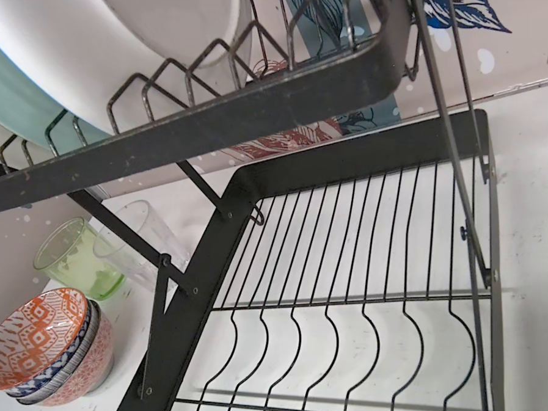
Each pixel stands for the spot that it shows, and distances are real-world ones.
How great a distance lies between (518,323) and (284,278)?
214 millimetres

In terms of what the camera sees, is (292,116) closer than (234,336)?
Yes

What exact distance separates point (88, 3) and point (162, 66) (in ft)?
0.114

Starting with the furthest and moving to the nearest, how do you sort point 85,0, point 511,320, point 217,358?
point 217,358, point 511,320, point 85,0

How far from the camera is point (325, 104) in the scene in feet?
0.448

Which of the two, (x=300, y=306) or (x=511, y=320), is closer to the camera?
(x=511, y=320)

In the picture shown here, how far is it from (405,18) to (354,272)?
258mm

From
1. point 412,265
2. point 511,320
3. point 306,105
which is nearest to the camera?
point 306,105

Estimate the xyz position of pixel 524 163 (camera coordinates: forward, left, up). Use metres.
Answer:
(0.371, -0.239, 0.036)

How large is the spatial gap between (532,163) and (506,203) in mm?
49

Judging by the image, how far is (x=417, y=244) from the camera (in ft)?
1.182

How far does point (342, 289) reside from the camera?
364 mm

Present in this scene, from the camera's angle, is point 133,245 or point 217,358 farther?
point 217,358

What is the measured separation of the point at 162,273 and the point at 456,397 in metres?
0.261

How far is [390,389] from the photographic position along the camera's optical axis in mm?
288

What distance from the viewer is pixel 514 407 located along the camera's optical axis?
0.247m

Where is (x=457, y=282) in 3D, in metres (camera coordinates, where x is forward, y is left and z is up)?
(0.326, -0.155, -0.061)

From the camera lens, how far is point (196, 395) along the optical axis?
1.214 feet

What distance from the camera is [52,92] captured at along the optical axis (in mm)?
180

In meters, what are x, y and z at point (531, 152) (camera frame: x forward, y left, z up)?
(0.376, -0.248, 0.047)

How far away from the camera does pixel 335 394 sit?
30.2cm

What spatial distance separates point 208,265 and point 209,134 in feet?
0.982

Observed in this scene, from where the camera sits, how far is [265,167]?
48.5 centimetres
